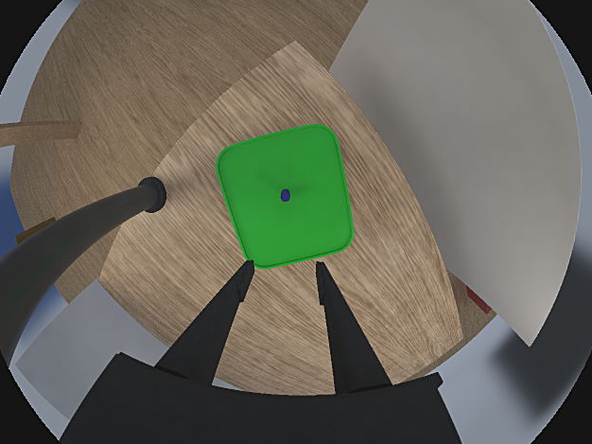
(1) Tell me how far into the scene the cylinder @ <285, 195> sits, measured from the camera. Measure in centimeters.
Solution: It's about 38.3 cm away.
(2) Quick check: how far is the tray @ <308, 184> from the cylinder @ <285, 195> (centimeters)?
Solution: They're about 7.2 cm apart.
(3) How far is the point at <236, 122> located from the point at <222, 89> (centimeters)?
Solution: It's about 108.5 cm.
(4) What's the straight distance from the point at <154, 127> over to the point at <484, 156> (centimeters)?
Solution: Straight line: 186.7 cm.
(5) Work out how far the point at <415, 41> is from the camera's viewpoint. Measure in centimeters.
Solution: It's 28.3 cm away.
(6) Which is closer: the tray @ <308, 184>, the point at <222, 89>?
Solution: The tray @ <308, 184> sits closer.
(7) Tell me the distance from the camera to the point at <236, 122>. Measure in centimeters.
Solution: About 37.8 cm.
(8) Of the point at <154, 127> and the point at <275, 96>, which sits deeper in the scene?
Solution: The point at <154, 127>, I'd say.
